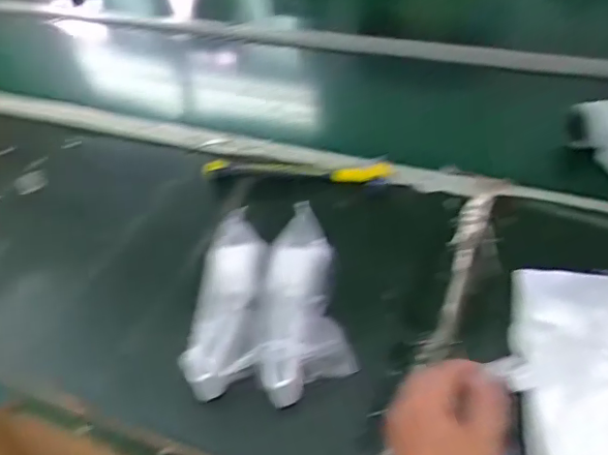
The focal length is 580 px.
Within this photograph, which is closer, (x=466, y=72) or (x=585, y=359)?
(x=585, y=359)

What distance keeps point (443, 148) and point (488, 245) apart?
0.738 m

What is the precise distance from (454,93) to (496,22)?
0.561 feet

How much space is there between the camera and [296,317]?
56.2cm

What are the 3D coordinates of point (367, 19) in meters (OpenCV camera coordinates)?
(0.169, -0.553, 1.550)

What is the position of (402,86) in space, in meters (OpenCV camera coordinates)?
(0.249, -0.355, 1.471)

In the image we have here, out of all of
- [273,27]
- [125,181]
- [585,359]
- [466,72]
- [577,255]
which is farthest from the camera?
[273,27]

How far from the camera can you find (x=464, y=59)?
127.2cm

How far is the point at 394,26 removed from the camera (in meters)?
1.511

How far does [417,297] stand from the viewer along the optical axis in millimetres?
630

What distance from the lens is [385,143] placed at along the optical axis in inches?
61.79

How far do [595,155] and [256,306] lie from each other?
487 millimetres

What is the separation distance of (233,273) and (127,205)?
374 millimetres

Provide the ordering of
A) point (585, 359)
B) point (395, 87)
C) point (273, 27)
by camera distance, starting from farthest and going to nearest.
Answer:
point (273, 27), point (395, 87), point (585, 359)

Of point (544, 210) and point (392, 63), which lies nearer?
point (544, 210)

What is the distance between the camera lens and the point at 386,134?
5.124ft

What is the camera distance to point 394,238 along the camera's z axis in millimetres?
687

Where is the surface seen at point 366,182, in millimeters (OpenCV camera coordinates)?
(80, -57, 743)

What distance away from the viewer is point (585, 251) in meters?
0.730

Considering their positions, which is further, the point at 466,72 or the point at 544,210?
the point at 466,72

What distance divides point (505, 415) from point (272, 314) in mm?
228

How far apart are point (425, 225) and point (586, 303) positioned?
0.198 meters

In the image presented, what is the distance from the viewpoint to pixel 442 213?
0.656m
